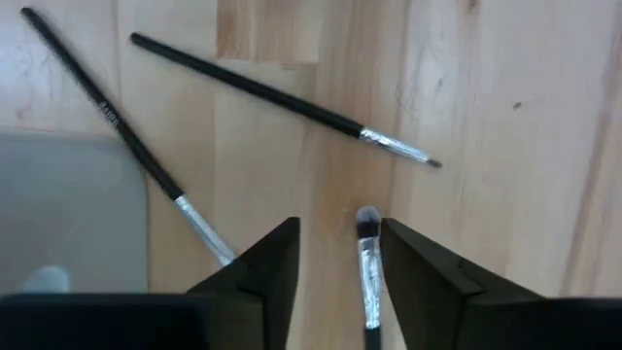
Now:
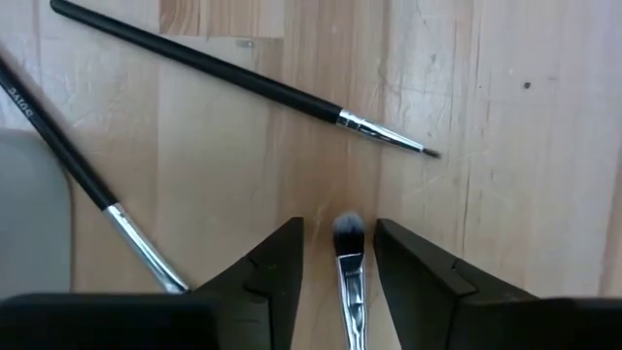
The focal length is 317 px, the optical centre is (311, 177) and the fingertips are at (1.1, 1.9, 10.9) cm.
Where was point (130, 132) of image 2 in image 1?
[193, 139]
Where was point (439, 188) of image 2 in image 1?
[441, 190]
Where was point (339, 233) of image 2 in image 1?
[361, 221]
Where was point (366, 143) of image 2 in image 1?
[384, 153]
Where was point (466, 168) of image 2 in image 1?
[462, 176]
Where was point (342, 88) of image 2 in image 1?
[364, 108]
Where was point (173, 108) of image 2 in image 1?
[226, 121]
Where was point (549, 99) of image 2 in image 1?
[533, 118]
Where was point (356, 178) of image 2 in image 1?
[374, 180]
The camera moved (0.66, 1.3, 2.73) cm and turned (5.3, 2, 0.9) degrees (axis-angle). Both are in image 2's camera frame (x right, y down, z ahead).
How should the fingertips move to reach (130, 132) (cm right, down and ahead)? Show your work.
Same point in image 1: (193, 139)
Lens distortion: small
Without the rotation = (193, 139) rotated by (-5.3, -2, -0.9) degrees = (181, 170)
Parallax in x = 181 - 130 = 51 px
Pixels from centre = 181 - 311 = -130 px
Depth = (focal length * move right - pixels from centre * move ahead) / parallax = (317 * 0.66 - (-130) * 2.73) / 51 = (209.22 - (-354.9)) / 51 = 564.12 / 51 = 11.1 cm
Right of the camera = (x - centre x) * depth / focal length = (130 - 311) * 11.1 / 317 = -6.3 cm
Down from the camera = (y - centre y) * depth / focal length = (132 - 177) * 11.1 / 317 = -1.6 cm
Offset = (right, down, depth) - fingertips = (-6.3, -1.6, 11.1) - (1.1, 1.9, 10.9) = (-7.4, -3.5, 0.2) cm
Between the fingers? no
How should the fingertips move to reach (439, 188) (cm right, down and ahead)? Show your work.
Same point in image 1: (441, 190)
Lens distortion: small
Without the rotation = (441, 190) rotated by (-5.3, -2, -0.9) degrees = (430, 217)
Parallax in y = 217 - 188 = 29 px
Pixels from centre = 217 - 177 = 40 px
Depth = (focal length * move down - pixels from centre * move ahead) / parallax = (317 * 1.3 - 40 * 2.73) / 29 = (412.1 - 109.2) / 29 = 302.9 / 29 = 10.4 cm
Right of the camera = (x - centre x) * depth / focal length = (439 - 311) * 10.4 / 317 = 4.2 cm
Down from the camera = (y - centre y) * depth / focal length = (188 - 177) * 10.4 / 317 = 0.4 cm
Offset = (right, down, depth) - fingertips = (4.2, 0.4, 10.4) - (1.1, 1.9, 10.9) = (3.1, -1.5, -0.5) cm
Between the fingers? maybe
